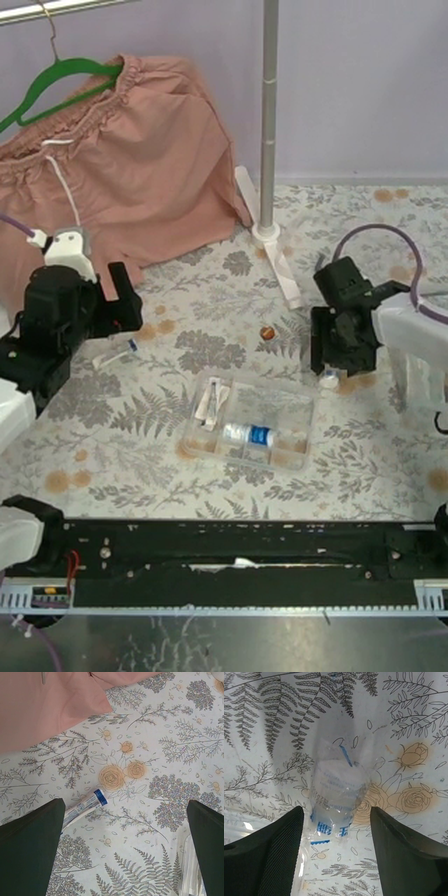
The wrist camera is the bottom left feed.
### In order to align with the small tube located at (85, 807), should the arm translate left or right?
For the small tube located at (85, 807), it's left.

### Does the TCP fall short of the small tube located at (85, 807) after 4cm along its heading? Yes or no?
yes

